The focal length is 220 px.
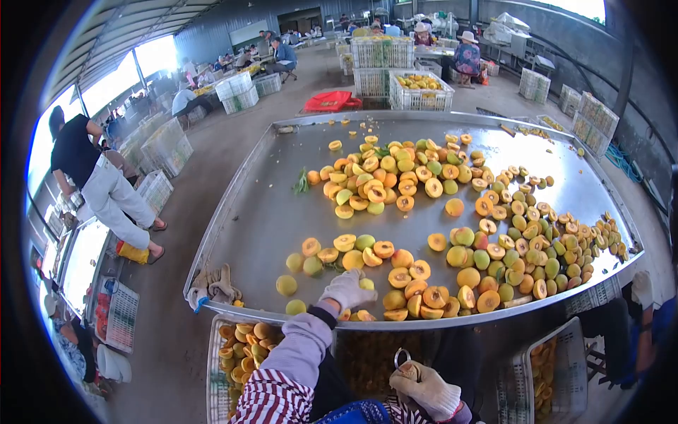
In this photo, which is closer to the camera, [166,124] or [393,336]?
[393,336]

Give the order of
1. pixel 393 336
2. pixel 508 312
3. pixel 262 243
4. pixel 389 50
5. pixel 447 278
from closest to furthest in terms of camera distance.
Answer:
pixel 508 312 → pixel 447 278 → pixel 262 243 → pixel 393 336 → pixel 389 50

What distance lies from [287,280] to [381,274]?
0.271 meters

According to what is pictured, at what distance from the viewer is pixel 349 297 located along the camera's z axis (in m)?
0.429

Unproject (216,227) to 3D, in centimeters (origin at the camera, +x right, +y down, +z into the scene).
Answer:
(-54.7, 5.3, 71.9)

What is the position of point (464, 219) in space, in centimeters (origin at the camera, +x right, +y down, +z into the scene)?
(37.3, 1.9, 68.9)

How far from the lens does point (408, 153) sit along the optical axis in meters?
0.742

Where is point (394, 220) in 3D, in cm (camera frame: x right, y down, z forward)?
(12.5, 2.3, 71.5)

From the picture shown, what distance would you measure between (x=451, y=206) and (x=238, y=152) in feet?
6.692

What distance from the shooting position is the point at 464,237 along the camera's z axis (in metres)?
0.572

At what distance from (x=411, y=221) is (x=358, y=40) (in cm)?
158.1

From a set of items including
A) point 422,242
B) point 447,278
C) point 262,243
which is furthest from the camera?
point 262,243

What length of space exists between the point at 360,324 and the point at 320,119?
3.612 ft

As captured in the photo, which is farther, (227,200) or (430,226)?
(227,200)

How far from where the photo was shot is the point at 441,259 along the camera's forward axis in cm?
60.7

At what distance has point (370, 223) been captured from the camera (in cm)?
72.2

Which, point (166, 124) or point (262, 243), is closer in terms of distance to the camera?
point (262, 243)

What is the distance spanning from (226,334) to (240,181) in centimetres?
67.4

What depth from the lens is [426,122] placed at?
114.0 cm

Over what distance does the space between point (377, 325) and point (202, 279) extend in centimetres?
58.8

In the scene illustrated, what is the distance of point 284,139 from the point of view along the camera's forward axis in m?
1.132

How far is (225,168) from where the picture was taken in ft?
5.700

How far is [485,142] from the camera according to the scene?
38.53 inches
